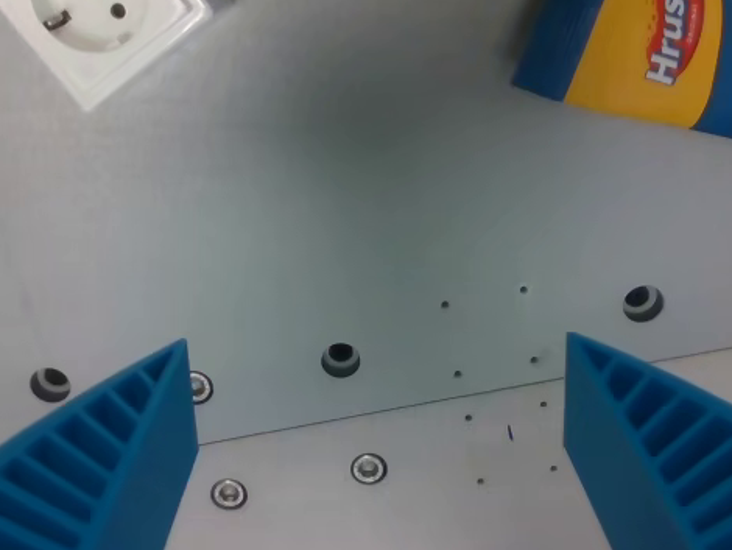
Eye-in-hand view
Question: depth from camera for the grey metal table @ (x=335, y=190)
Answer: 34.2 centimetres

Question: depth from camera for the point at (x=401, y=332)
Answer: 36.5 centimetres

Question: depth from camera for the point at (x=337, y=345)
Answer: 36.7 centimetres

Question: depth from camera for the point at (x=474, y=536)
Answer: 40.5 centimetres

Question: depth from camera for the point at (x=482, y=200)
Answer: 34.4 centimetres

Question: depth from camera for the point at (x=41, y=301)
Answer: 35.7 centimetres

